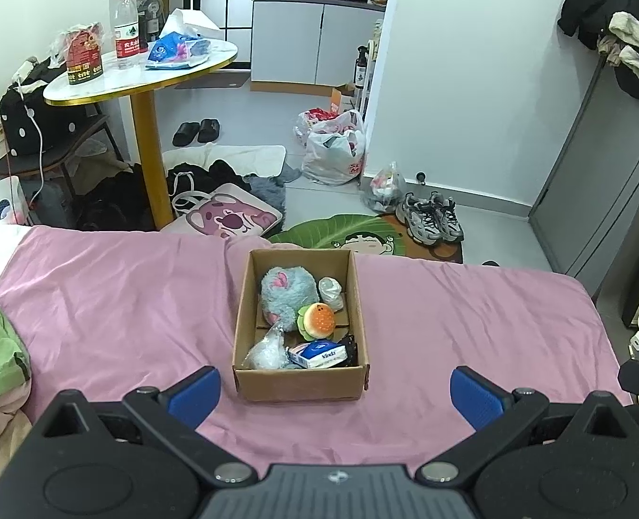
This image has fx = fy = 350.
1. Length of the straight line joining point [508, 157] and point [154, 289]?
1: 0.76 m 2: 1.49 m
2: 1.49 m
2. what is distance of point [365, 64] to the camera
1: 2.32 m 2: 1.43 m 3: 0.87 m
2: 1.43 m
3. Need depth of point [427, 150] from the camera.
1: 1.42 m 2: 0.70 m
1: 1.42 m
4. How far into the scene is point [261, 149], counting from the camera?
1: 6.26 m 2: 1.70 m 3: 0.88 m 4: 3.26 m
2: 1.70 m
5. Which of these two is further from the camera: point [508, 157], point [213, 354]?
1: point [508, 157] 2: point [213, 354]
1: point [508, 157]
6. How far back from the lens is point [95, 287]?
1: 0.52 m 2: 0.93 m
1: 0.52 m
